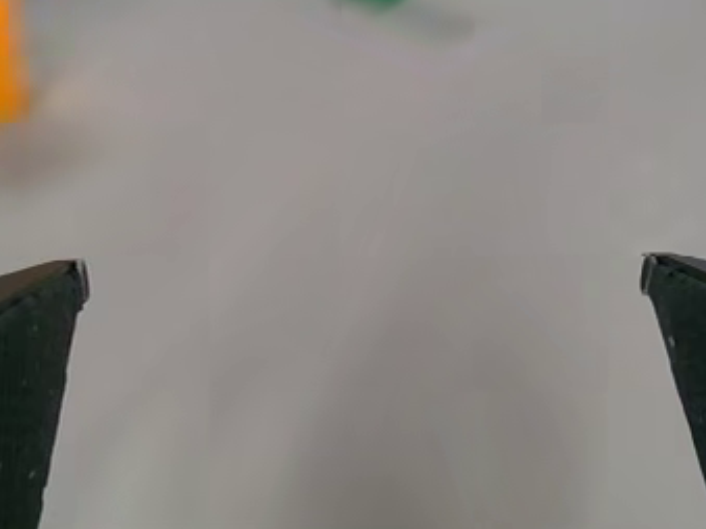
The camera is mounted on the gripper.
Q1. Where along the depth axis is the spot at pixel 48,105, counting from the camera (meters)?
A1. about 0.322 metres

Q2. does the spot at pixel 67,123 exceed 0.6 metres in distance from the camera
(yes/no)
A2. no

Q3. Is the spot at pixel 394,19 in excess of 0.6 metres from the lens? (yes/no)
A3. no

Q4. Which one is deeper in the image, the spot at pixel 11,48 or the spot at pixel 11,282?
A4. the spot at pixel 11,48

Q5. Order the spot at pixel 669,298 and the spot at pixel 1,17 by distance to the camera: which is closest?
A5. the spot at pixel 669,298

